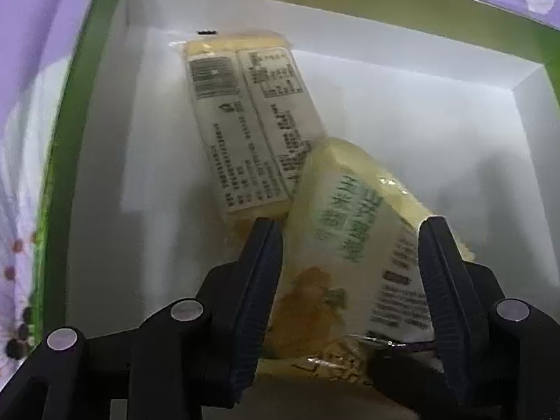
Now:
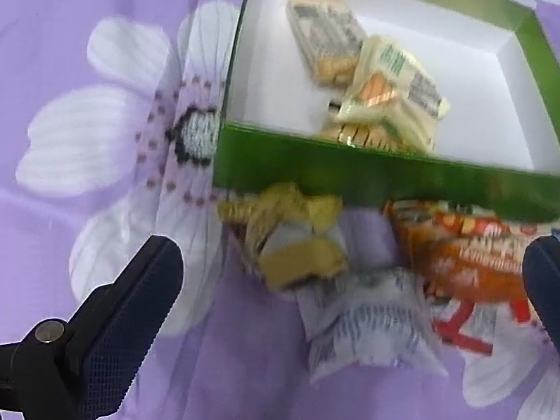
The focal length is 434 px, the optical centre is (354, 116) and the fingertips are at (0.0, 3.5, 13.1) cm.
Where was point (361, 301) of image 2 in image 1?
out of view
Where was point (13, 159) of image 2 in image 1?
out of view
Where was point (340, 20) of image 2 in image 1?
[272, 89]
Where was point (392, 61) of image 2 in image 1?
[353, 214]
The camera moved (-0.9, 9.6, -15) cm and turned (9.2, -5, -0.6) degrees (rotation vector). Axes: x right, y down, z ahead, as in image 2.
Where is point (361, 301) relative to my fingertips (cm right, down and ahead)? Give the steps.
Same point in image 1: out of view, so can't triangulate
Depth ≈ 19.8 cm
Right of the camera ≈ 0.4 cm
Down from the camera ≈ 9.0 cm
Offset = (right, down, depth) − fingertips = (0.4, 9.0, 19.8) − (0.0, 3.5, 13.1) = (0.4, 5.5, 6.7) cm
Would closing now pinch that exact spot? no
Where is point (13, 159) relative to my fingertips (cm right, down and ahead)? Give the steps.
Same point in image 1: out of view, so can't triangulate
Depth ≈ 20.1 cm
Right of the camera ≈ -20.5 cm
Down from the camera ≈ 2.6 cm
Offset = (right, down, depth) − fingertips = (-20.5, 2.6, 20.1) − (0.0, 3.5, 13.1) = (-20.5, -0.9, 7.0) cm
Would closing now pinch that exact spot? no
